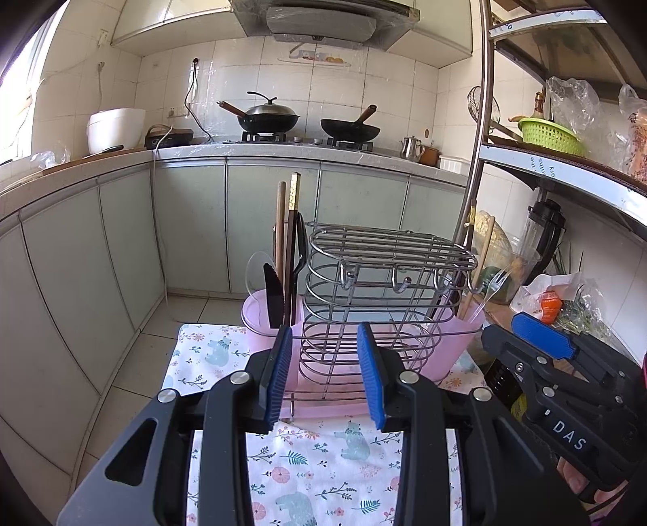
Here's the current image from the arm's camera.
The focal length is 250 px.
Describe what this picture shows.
A robot gripper with blue-tipped black jaws faces a wire dish rack with utensils on a patterned cloth, in a kitchen with pale green cabinets and pans on the stove.
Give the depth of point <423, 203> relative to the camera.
approximately 1054 mm
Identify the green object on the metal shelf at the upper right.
a plastic basket
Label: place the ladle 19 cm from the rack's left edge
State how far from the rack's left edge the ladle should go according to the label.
19 cm
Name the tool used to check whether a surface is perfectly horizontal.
a spirit level
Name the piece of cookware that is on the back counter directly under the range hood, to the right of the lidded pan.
a black open pan
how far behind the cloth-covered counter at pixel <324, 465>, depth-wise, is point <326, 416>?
approximately 46 mm
